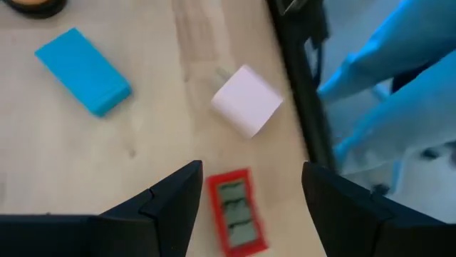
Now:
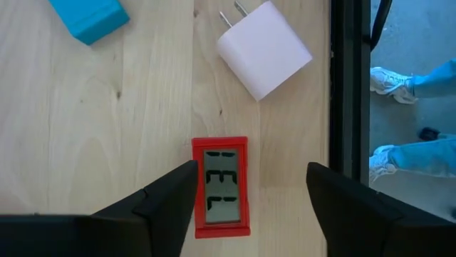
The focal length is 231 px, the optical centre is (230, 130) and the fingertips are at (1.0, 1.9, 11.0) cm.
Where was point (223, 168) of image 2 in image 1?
[234, 197]
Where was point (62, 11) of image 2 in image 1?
[80, 93]
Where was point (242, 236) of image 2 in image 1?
[262, 250]
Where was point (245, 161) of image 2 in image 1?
[250, 187]
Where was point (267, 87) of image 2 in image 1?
[256, 126]
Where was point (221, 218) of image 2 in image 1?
[243, 239]
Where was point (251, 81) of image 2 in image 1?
[243, 123]
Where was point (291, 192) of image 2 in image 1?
[290, 205]
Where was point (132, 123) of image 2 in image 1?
[148, 173]
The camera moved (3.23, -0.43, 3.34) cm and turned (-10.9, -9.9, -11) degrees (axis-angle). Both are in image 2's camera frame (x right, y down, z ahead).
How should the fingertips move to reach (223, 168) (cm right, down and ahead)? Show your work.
Match in image 1: (234, 197)
Lens distortion: small
Without the rotation = (234, 197) rotated by (10.9, 9.9, 11) degrees = (265, 155)
Disparity in x = 265 - 223 = 42 px
Pixels from centre = 265 - 230 = 35 px
Depth = (focal length * move right - pixels from centre * move ahead) / disparity = (231 * 3.23 - 35 * 3.34) / 42 = (746.13 - 116.9) / 42 = 629.23 / 42 = 15.0 cm
Right of the camera = (x - centre x) * depth / focal length = (223 - 230) * 15.0 / 231 = -0.5 cm
Down from the camera = (y - centre y) * depth / focal length = (168 - 130) * 15.0 / 231 = 2.5 cm
From the fingertips = (right, down, depth) - fingertips = (-0.5, 2.5, 15.0) - (1.0, 1.9, 11.0) = (-1.5, 0.6, 4.0) cm
If I closed now, would that point be between the fingertips? no
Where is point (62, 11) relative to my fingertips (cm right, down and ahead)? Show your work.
Match in image 1: (80, 93)
Lens distortion: small
Without the rotation = (80, 93) rotated by (10.9, 9.9, 11) degrees = (138, 28)
Disparity in x = 138 - 62 = 76 px
Pixels from centre = 138 - 230 = -92 px
Depth = (focal length * move right - pixels from centre * move ahead) / disparity = (231 * 3.23 - (-92) * 3.34) / 76 = (746.13 - (-307.28)) / 76 = 1053.41 / 76 = 13.9 cm
Right of the camera ≈ -10.3 cm
Down from the camera ≈ -7.3 cm
From the fingertips = (right, down, depth) - fingertips = (-10.3, -7.3, 13.9) - (1.0, 1.9, 11.0) = (-11.3, -9.2, 2.9) cm
If I closed now, would that point be between the fingertips? no
